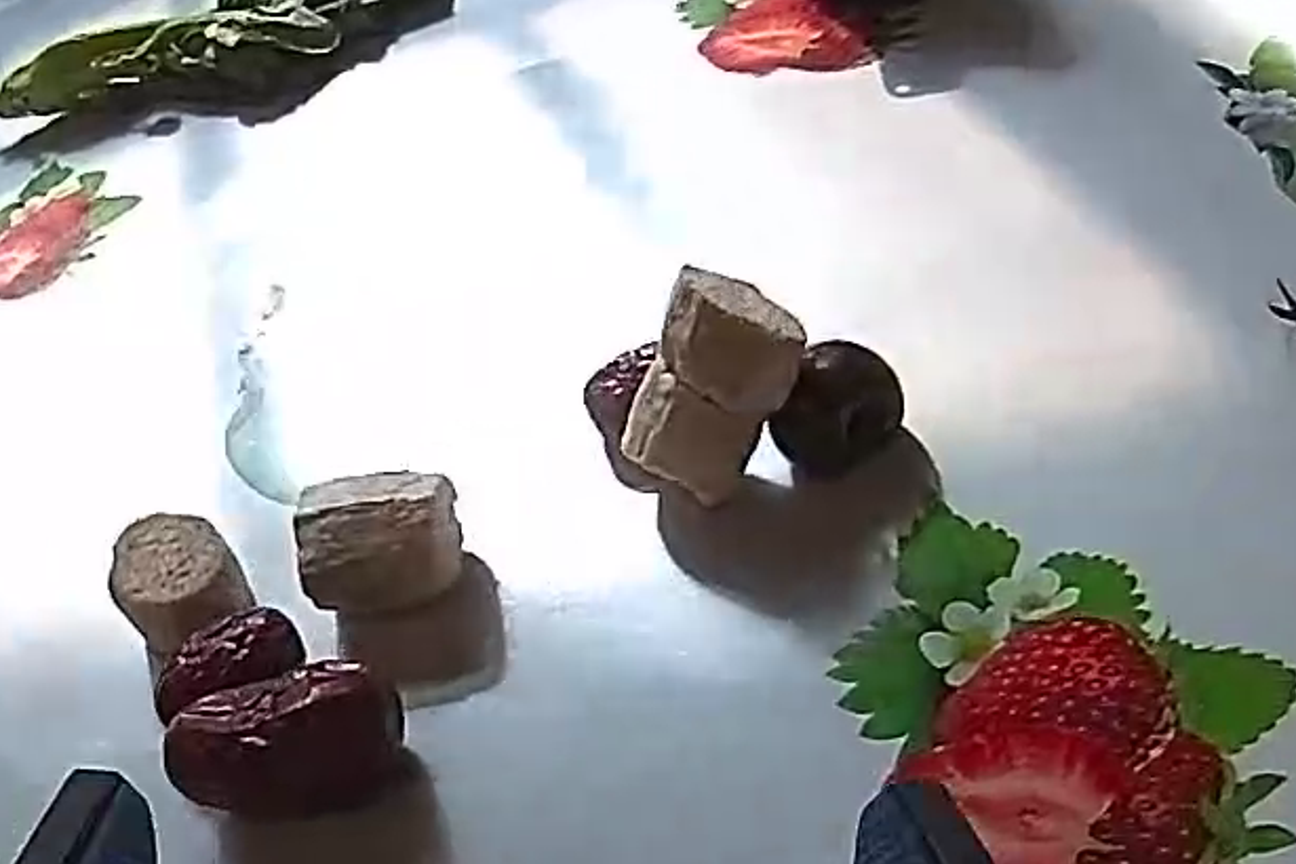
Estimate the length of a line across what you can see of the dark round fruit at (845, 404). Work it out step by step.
Real size ≈ 2.7 cm
Edges: (808, 477), (872, 353)
Size in the image = √((872 − 808)² + (477 − 353)²) = 140 px
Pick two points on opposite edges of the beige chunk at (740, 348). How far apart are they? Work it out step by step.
Real size ≈ 2.5 cm
Edges: (665, 323), (797, 367)
Size in the image = √((797 − 665)² + (367 − 323)²) = 139 px
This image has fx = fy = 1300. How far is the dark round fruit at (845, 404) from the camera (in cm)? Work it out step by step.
Distance from the camera = focal length × real size ÷ size in the image = 1300 × 2.7 ÷ 140 = 25.1 cm
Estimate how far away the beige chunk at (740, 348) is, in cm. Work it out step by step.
Distance from the camera = focal length × real size ÷ size in the image = 1300 × 2.5 ÷ 139 = 23.4 cm
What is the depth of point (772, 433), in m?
0.244
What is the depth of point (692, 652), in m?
0.231
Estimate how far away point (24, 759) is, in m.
0.264
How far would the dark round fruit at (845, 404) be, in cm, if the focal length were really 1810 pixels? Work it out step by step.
Distance from the camera = focal length × real size ÷ size in the image = 1810 × 2.7 ÷ 140 = 34.9 cm
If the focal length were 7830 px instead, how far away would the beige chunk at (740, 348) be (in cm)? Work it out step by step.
Distance from the camera = focal length × real size ÷ size in the image = 7830 × 2.5 ÷ 139 = 140.8 cm
